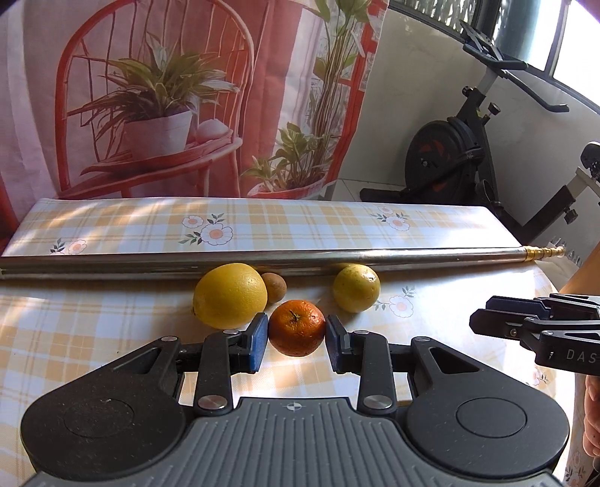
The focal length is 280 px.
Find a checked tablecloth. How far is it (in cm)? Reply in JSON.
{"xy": [113, 322], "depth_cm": 21.4}
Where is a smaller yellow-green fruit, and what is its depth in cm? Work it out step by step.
Pixel: (356, 287)
Opposite edges: (338, 306), (373, 271)
Span in pixels = sqrt((373 - 338)^2 + (306 - 271)^2) = 49 px
True span: about 4.8 cm
Depth = focal length * true span / span in pixels = 280 * 4.8 / 49 = 27.4 cm
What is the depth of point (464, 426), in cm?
4.4
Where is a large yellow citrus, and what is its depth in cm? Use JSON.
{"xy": [230, 294], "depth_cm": 21.2}
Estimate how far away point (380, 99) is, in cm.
117.4
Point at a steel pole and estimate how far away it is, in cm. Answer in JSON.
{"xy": [300, 259], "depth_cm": 28.0}
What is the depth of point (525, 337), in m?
0.127
